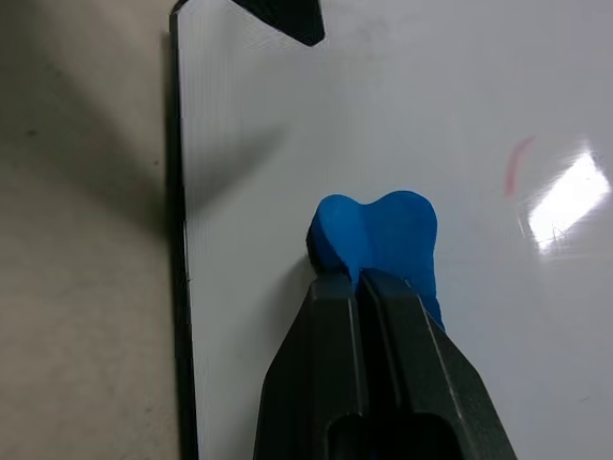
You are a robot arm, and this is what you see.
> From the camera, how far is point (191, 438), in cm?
10.6 centimeters
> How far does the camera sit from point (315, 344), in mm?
64 millimeters
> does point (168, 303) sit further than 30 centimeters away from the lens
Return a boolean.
False
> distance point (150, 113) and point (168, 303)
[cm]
7.2 centimeters
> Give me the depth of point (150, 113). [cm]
15.3 centimeters
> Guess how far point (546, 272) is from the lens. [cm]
10.9 centimeters
